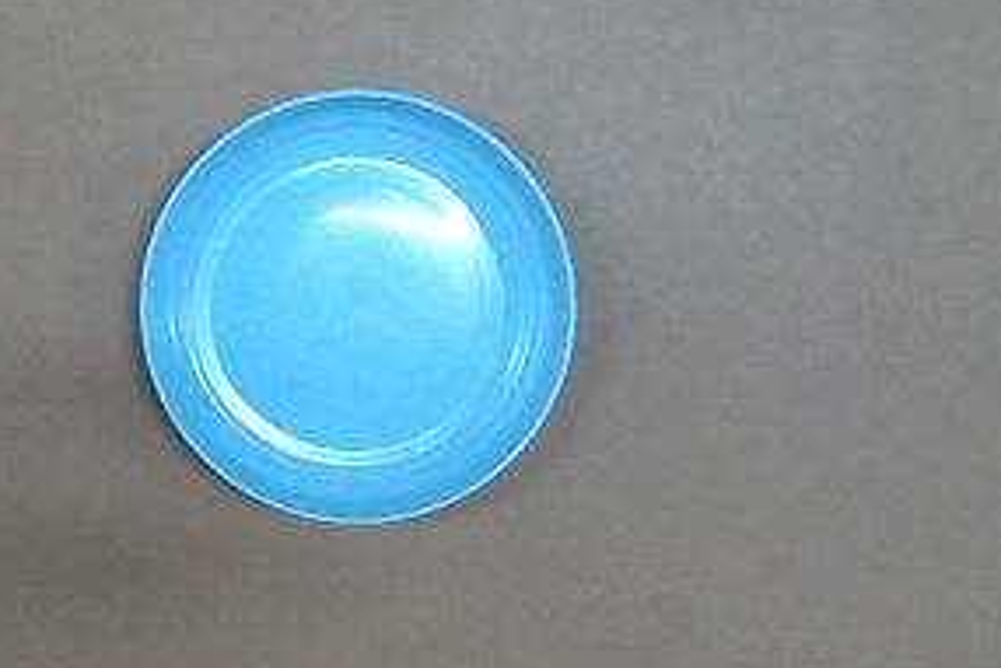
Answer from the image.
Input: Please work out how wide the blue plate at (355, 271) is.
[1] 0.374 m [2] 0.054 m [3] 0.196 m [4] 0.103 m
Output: 3
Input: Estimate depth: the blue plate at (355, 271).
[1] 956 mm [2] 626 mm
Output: 2
